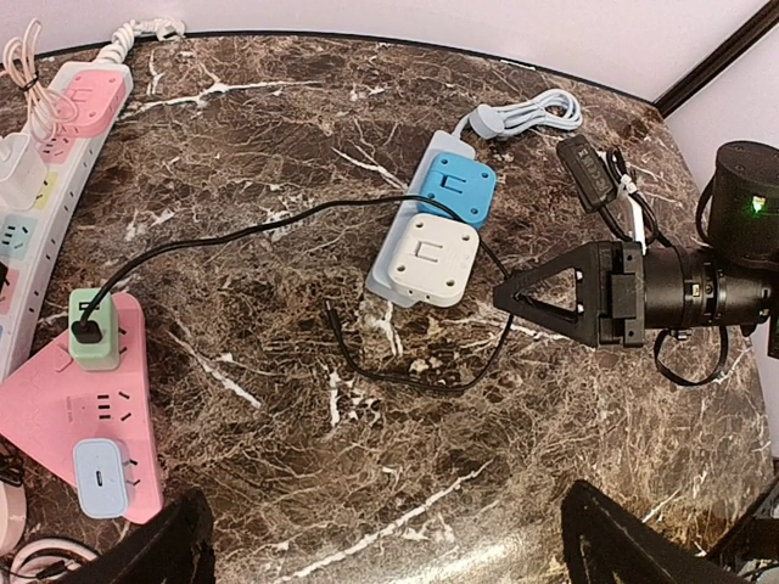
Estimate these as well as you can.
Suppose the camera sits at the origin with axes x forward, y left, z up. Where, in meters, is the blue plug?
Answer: (0.328, -0.066, 0.090)
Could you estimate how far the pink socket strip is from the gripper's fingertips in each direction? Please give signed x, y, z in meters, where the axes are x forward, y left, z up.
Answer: (0.107, 0.201, -0.015)
